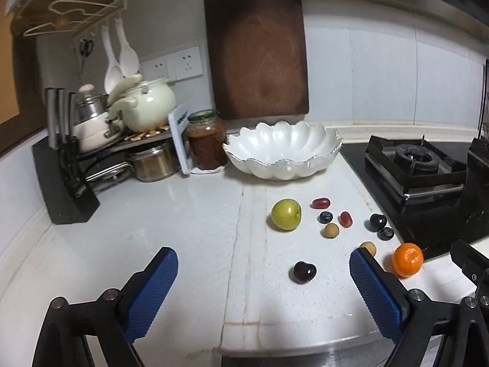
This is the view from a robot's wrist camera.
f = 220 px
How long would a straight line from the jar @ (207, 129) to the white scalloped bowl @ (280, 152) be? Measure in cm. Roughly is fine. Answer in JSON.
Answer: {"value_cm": 21}
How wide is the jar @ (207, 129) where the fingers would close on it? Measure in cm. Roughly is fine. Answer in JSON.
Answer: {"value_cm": 9}
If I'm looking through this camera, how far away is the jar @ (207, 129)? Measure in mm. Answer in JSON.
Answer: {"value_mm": 502}
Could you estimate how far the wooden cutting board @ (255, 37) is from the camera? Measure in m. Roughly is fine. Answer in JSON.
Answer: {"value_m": 0.49}
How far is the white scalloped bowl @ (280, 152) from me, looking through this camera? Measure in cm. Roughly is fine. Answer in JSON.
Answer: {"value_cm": 59}
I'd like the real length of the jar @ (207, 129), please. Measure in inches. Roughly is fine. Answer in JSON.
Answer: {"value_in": 6}
